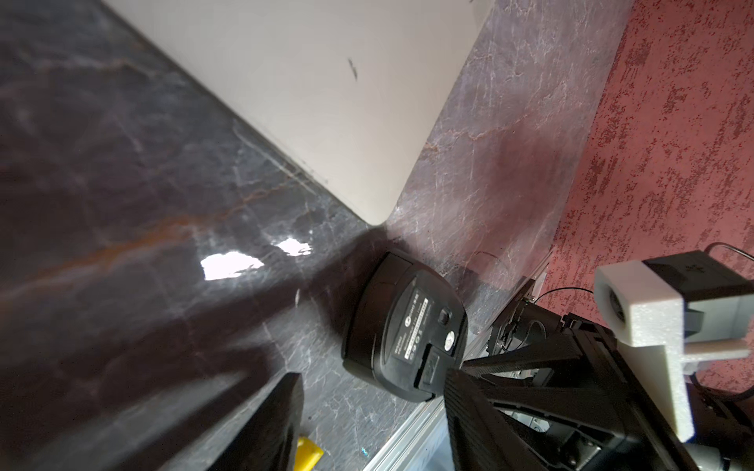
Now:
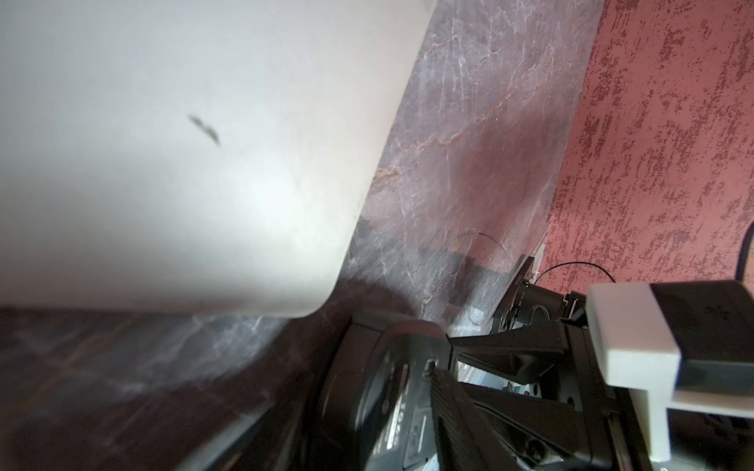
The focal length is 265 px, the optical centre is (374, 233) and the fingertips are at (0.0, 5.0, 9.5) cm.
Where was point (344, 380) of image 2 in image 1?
[381, 287]
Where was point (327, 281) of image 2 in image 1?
[393, 195]
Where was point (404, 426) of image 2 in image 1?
[420, 349]
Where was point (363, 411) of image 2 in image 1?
[391, 316]
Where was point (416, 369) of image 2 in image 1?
[433, 310]
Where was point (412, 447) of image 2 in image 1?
[426, 376]
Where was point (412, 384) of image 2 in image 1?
[429, 319]
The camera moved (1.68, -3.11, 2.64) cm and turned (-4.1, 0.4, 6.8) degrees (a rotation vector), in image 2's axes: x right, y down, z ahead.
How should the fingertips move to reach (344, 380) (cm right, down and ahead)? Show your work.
Match in image 1: (381, 287)
Lens distortion: small
With the camera's turn undone = (381, 287) rotated by (4.1, -0.4, -6.8) degrees = (384, 266)
Shift in y = 266 - 380 = -114 px
Pixels from centre = 266 - 233 = 33 px
Depth = (focal length * move down - pixels from centre * move ahead) / shift = (265 * (-3.11) - 33 * 2.64) / (-114) = (-824.15 - 87.12) / (-114) = -911.27 / (-114) = 8.0 cm
Right of the camera ~ -0.9 cm
Down from the camera ~ 4.2 cm
Offset = (right, down, depth) - fingertips = (-0.9, 4.2, 8.0) - (0.0, 5.0, 9.5) = (-0.9, -0.8, -1.5) cm
Would closing now pinch that exact spot? maybe
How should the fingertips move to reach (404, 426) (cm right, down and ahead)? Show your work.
Match in image 1: (420, 349)
Lens distortion: small
With the camera's turn undone = (420, 349) rotated by (4.1, -0.4, -6.8) degrees = (429, 321)
Shift in y = 321 - 426 = -105 px
Pixels from centre = 321 - 233 = 88 px
Depth = (focal length * move down - pixels from centre * move ahead) / shift = (265 * (-3.11) - 88 * 2.64) / (-105) = (-824.15 - 232.32) / (-105) = -1056.47 / (-105) = 10.1 cm
Right of the camera ~ 1.2 cm
Down from the camera ~ 6.9 cm
Offset = (right, down, depth) - fingertips = (1.2, 6.9, 10.1) - (0.0, 5.0, 9.5) = (1.2, 1.9, 0.6) cm
Would closing now pinch that exact spot? no
